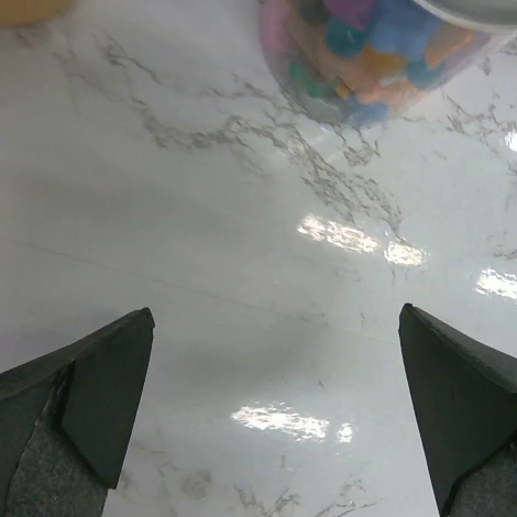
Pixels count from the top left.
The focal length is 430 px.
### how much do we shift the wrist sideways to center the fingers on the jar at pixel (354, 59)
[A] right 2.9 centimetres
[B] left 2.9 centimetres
[A] right 2.9 centimetres

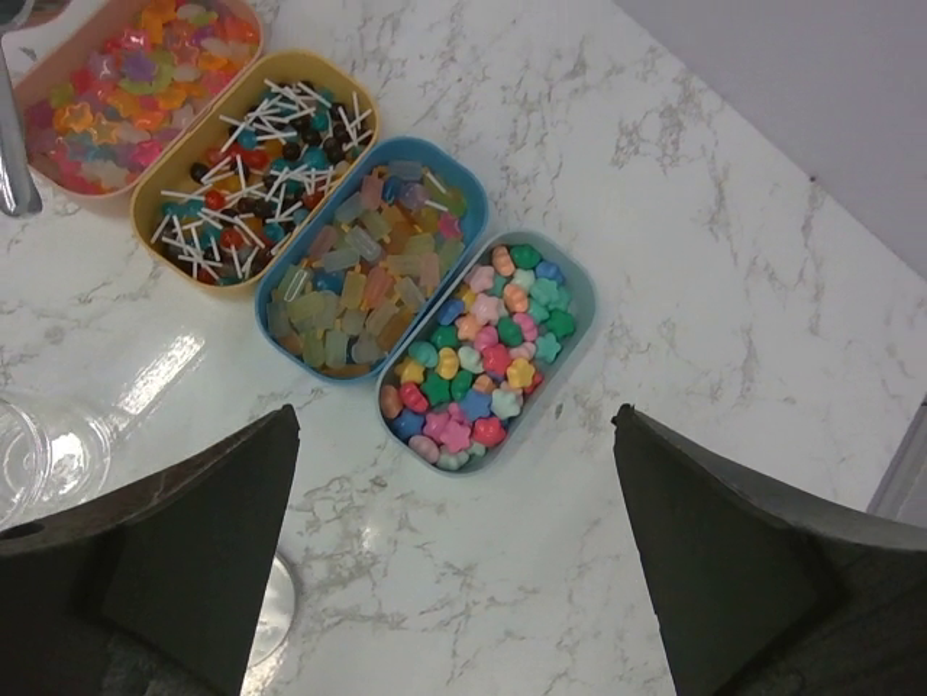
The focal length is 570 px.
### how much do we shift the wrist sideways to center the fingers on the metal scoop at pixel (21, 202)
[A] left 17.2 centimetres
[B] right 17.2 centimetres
[A] left 17.2 centimetres

